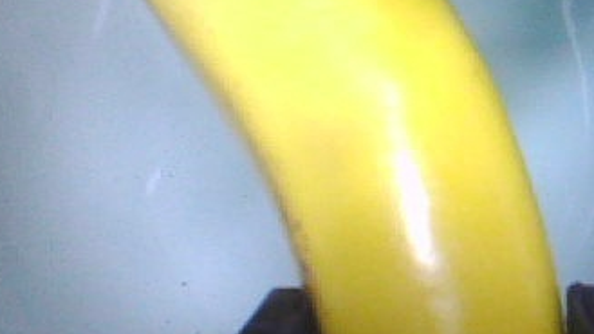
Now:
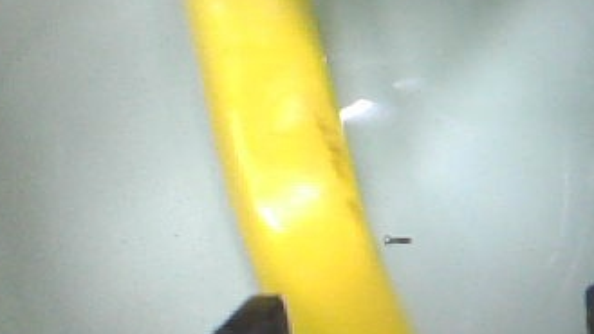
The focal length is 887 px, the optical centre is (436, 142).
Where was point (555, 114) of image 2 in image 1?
[573, 50]
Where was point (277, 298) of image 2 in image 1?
on the gripper
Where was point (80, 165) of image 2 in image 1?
[64, 102]
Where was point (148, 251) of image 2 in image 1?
[140, 195]
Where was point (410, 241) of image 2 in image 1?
hidden
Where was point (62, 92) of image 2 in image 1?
[43, 24]
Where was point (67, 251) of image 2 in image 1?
[52, 195]
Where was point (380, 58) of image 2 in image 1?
out of view
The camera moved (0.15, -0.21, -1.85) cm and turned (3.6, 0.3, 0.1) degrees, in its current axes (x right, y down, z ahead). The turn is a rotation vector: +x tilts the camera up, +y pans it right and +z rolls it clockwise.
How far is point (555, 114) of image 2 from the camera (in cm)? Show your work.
In image 1: (573, 50)
Lens distortion: small
Corrected for the turn = (573, 50) rotated by (-3.6, -0.3, -0.1) degrees = (568, 106)
Shift in x = 568 - 555 = 13 px
Pixels from centre = 568 - 436 = 132 px
Depth = (focal length * move right - pixels from centre * move ahead) / shift = (887 * 0.15 - 132 * (-1.85)) / 13 = (133.05 - (-244.2)) / 13 = 377.25 / 13 = 29.0 cm
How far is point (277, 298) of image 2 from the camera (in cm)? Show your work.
In image 1: it moves with the camera, so can't triangulate
Depth ≈ 10.8 cm
